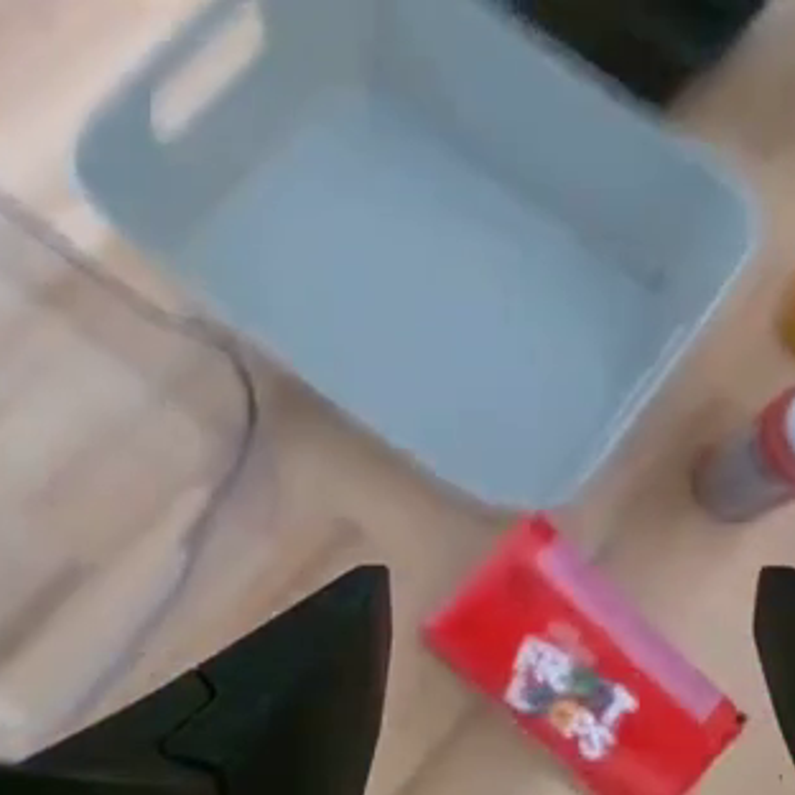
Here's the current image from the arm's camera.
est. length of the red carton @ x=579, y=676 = 71 mm.
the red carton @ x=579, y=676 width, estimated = 37 mm.
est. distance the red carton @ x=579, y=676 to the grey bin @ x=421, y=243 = 215 mm.
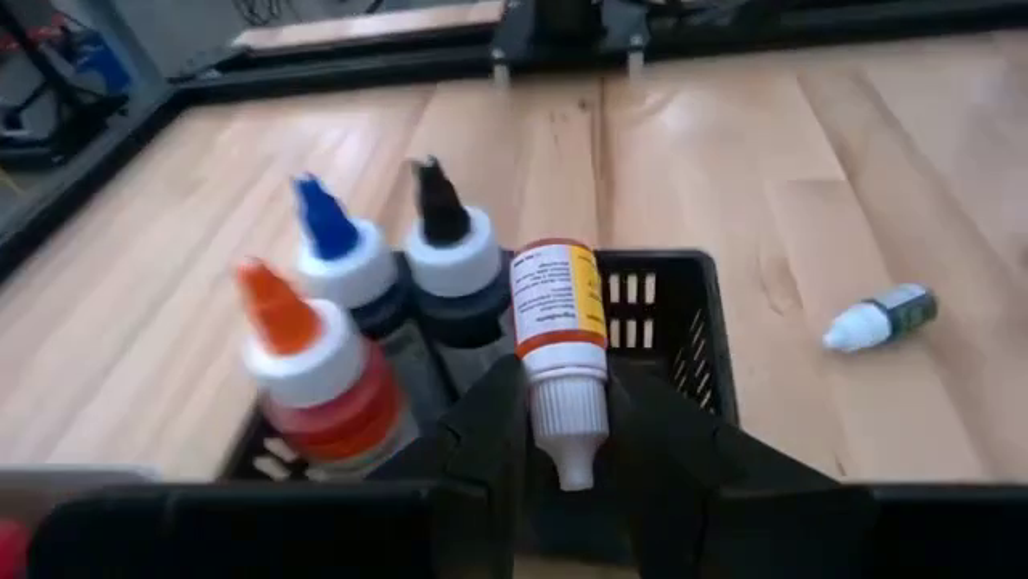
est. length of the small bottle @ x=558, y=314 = 52 mm.
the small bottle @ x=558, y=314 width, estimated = 16 mm.
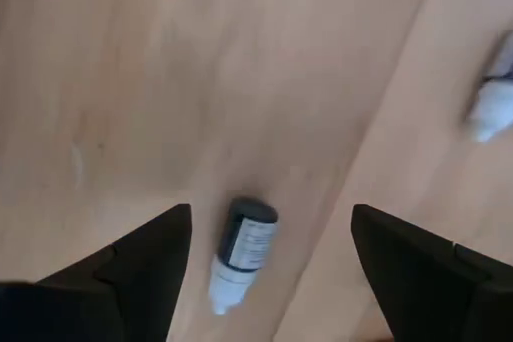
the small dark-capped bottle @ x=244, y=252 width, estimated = 19 mm.
